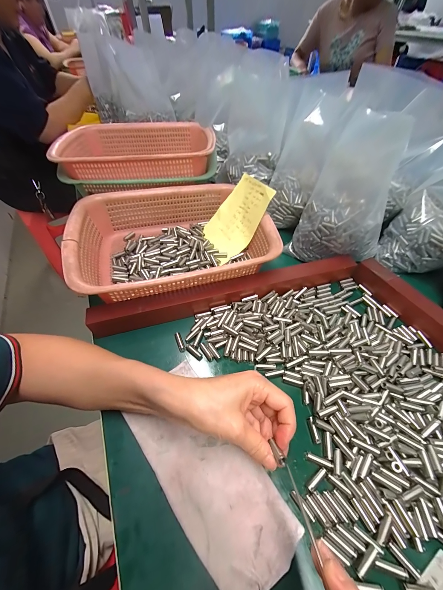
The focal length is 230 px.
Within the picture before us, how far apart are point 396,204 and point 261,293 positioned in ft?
0.928

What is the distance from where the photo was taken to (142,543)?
0.639 ft

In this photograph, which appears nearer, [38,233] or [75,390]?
[75,390]

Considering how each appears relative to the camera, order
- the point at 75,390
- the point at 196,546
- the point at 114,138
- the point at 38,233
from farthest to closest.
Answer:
the point at 38,233 → the point at 114,138 → the point at 75,390 → the point at 196,546

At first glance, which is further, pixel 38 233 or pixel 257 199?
pixel 38 233

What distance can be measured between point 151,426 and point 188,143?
0.596m

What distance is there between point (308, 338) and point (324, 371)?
0.142 ft

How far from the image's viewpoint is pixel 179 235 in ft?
1.367

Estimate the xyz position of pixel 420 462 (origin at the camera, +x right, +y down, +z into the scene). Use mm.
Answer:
(191, 161, 221)

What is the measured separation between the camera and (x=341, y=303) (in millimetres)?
354

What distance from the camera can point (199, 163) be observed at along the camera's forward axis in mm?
420

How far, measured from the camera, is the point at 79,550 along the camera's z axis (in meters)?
0.289

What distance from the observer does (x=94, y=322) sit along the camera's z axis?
28.3 centimetres

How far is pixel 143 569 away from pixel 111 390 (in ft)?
0.469

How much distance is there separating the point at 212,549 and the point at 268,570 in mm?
46

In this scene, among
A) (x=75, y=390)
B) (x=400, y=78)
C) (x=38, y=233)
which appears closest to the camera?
(x=75, y=390)

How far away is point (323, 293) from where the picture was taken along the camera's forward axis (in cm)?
36.8

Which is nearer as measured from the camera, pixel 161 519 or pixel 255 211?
pixel 161 519

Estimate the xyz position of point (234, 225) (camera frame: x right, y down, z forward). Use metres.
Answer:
(0.024, -0.127, 0.422)

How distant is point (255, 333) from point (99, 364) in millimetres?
183

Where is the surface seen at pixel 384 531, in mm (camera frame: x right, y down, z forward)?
(139, 203, 197)

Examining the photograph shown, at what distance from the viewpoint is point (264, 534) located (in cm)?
19.8

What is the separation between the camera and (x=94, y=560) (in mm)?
306
